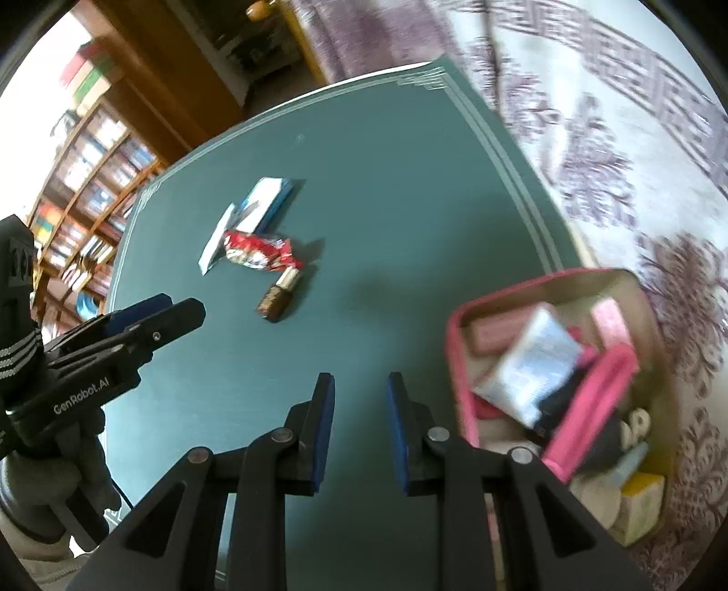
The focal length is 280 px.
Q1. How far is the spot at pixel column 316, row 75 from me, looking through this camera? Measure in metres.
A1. Approximately 0.484 metres.

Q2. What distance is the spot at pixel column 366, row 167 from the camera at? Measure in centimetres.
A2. Its depth is about 31.7 centimetres.

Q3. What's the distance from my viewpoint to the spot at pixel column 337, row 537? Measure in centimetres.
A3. Somewhere near 19.6 centimetres.

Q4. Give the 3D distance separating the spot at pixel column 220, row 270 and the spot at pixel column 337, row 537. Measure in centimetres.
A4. Approximately 33.5 centimetres.

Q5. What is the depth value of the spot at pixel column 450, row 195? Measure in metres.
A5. The spot at pixel column 450, row 195 sits about 0.275 metres away.

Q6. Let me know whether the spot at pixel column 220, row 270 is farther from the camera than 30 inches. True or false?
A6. False.

